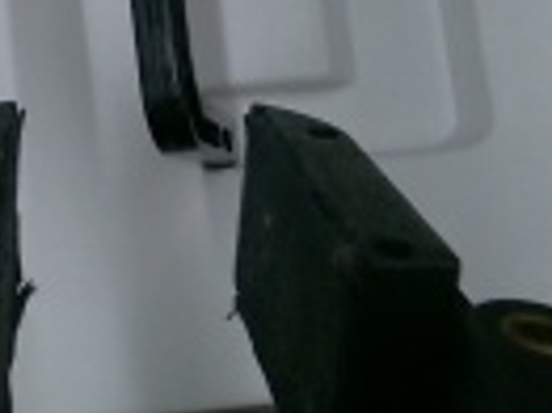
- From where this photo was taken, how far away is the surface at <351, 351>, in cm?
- ~7.9 cm
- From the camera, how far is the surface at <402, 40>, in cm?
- ~19.6 cm
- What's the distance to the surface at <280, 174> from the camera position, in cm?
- ~9.4 cm
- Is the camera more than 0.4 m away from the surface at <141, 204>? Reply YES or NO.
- NO
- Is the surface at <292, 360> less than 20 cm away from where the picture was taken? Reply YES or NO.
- YES
